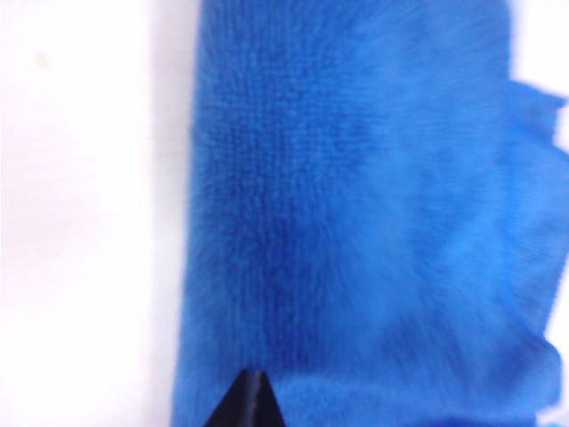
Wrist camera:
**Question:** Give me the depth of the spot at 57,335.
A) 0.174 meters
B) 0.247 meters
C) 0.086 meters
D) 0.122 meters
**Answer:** D

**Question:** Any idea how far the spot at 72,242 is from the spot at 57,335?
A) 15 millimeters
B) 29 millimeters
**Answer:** B

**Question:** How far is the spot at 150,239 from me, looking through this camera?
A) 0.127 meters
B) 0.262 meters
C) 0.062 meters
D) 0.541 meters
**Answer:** A

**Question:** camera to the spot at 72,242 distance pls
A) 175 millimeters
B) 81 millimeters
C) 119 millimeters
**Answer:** C

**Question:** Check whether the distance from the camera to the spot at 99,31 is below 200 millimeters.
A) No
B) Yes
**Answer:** B

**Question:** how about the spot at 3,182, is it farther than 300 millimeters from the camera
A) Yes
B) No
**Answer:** B

